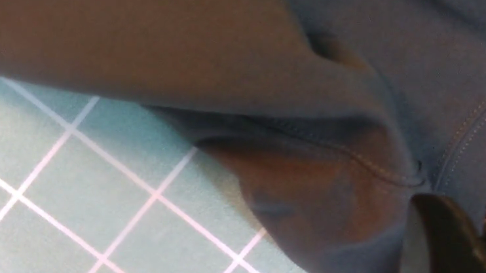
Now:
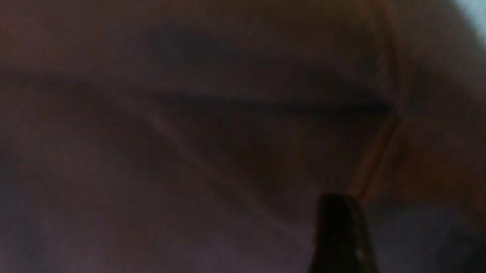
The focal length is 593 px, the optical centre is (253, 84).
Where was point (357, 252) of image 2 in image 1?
on the gripper
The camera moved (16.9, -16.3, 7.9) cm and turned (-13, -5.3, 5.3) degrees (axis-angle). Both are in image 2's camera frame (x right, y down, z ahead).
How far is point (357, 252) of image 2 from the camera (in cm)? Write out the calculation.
Match in image 1: it moves with the camera, so can't triangulate
Estimated depth: about 9.1 cm
